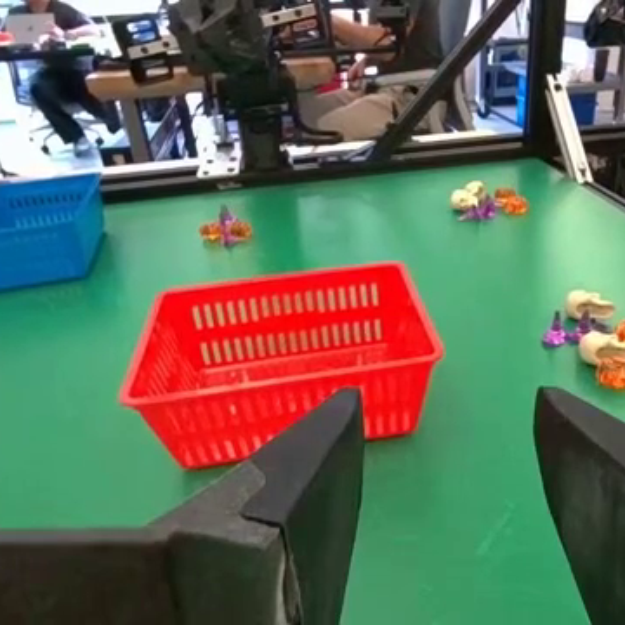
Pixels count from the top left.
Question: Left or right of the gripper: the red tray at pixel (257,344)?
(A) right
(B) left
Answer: (B)

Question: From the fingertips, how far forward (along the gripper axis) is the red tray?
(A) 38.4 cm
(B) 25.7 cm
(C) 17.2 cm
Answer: (B)

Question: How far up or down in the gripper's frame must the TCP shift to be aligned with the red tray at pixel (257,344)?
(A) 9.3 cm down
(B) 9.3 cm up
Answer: (A)

